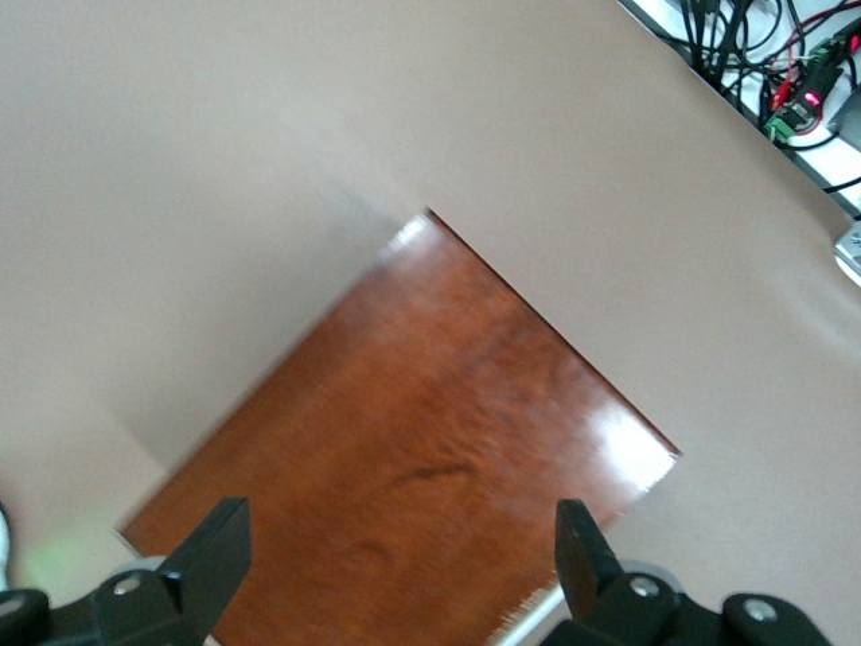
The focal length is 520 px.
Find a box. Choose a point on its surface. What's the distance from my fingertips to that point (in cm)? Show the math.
Where the fingertips would meet: at (402, 526), depth ≈ 16.4 cm
Box: at (431, 444), depth ≈ 38.0 cm
Ahead = object depth − fingertip depth = 38.0 − 16.4 = 21.6 cm
Right of the fingertips ≈ 0.8 cm
Down from the fingertips ≈ 2.2 cm
Straight-line distance = √(ahead² + right² + down²) = √(21.6² + 0.8² + 2.2²) = 21.7 cm
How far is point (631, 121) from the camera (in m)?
0.590
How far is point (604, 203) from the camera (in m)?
0.589
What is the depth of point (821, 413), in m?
0.572
